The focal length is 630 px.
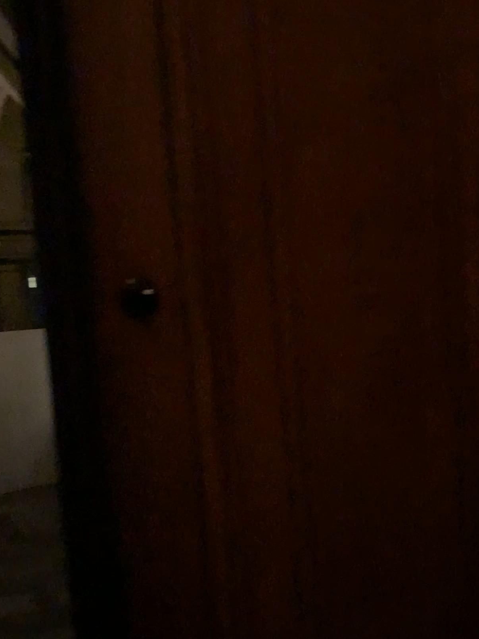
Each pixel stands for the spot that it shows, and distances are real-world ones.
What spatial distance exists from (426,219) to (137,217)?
69cm

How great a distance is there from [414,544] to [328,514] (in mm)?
259

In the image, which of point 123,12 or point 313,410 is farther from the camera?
point 313,410

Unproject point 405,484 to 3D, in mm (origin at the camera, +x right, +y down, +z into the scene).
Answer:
(345, 343, 1302)

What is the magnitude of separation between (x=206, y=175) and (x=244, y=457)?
18.7 inches

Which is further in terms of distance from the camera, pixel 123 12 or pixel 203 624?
pixel 203 624

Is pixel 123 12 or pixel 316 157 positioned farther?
pixel 316 157

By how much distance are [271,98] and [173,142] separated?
227mm

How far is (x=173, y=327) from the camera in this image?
0.99m

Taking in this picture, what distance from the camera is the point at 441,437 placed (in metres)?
1.37

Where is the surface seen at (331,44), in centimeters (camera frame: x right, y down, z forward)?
(17, -52, 121)

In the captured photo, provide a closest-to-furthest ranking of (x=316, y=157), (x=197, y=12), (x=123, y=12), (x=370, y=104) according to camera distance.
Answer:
1. (x=123, y=12)
2. (x=197, y=12)
3. (x=316, y=157)
4. (x=370, y=104)

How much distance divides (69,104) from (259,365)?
0.51 metres

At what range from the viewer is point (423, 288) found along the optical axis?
135 cm

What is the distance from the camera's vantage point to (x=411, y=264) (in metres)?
1.32

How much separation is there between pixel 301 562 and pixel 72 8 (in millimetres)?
976

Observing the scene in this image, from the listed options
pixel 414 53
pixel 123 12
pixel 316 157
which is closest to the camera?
pixel 123 12

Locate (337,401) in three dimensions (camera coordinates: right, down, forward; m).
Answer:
(0.19, 0.16, 1.21)

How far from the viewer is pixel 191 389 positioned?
0.99 meters

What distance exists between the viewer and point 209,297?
104cm

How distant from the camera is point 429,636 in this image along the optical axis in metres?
1.34

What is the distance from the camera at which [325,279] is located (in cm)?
119

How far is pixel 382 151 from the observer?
127 cm
